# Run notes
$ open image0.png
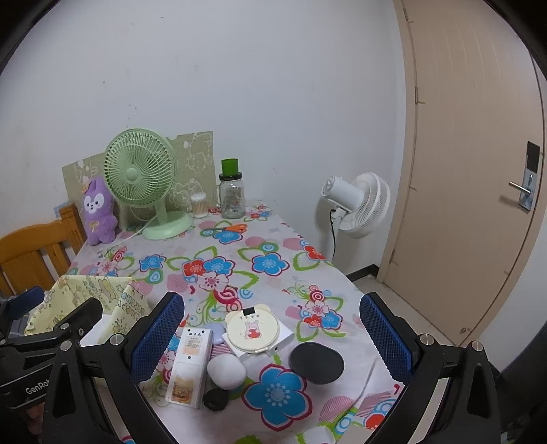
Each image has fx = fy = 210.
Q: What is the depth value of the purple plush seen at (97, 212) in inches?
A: 19.6 in
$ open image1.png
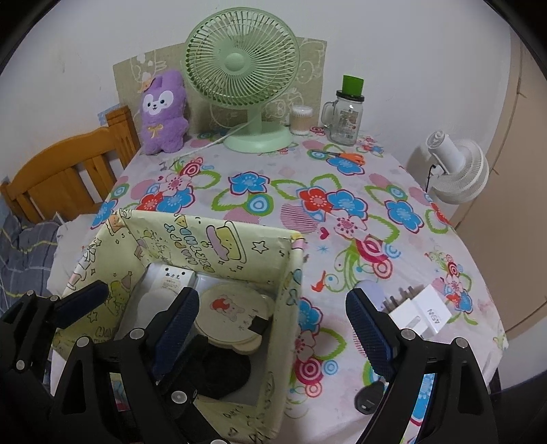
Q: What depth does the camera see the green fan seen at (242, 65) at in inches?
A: 10.4 in
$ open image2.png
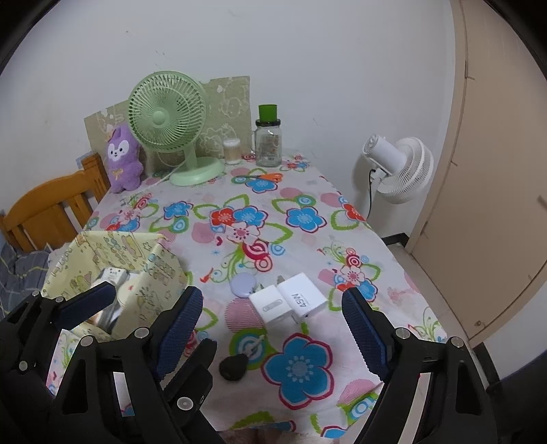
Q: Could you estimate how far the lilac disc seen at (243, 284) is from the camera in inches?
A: 11.5 in
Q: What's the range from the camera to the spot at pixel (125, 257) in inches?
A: 10.6 in
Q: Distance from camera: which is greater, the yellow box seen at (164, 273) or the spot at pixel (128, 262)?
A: the spot at pixel (128, 262)
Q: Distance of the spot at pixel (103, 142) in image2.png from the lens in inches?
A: 19.9 in
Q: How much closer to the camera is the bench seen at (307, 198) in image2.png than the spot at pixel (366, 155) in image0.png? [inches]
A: 18.3 in
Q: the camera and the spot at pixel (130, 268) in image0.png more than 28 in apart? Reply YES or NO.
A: NO
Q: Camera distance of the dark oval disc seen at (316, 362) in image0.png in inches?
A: 9.2 in
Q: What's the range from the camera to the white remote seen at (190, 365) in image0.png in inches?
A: 8.6 in
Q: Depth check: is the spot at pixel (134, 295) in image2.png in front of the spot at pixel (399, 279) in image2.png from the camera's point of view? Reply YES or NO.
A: YES
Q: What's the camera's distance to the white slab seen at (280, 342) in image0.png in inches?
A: 10.2 in
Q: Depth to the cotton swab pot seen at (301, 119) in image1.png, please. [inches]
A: 19.4 in
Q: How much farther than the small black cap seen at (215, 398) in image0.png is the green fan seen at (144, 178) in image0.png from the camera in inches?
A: 9.3 in
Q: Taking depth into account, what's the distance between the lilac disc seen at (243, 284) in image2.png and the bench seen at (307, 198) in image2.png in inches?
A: 10.5 in
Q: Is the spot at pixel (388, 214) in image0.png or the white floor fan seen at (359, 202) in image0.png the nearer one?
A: the white floor fan seen at (359, 202) in image0.png
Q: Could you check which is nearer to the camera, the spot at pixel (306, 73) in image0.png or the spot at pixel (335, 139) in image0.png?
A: the spot at pixel (306, 73) in image0.png
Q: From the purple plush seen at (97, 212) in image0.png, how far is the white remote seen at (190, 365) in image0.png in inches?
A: 22.8 in
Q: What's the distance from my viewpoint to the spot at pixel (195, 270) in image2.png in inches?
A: 12.7 in
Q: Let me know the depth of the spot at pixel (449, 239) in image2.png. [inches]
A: 35.8 in
